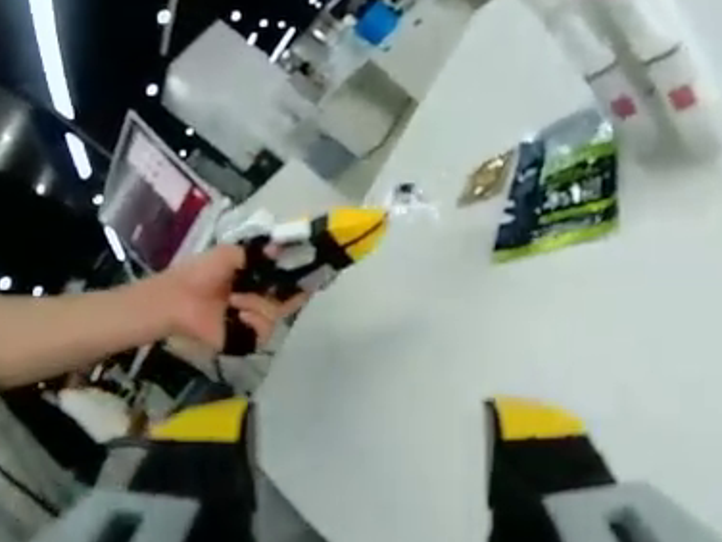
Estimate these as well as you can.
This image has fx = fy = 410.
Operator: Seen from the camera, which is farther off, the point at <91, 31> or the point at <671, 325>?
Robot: point at <91, 31>
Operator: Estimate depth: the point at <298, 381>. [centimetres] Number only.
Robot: 47.7
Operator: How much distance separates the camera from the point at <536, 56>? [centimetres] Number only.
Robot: 45.5
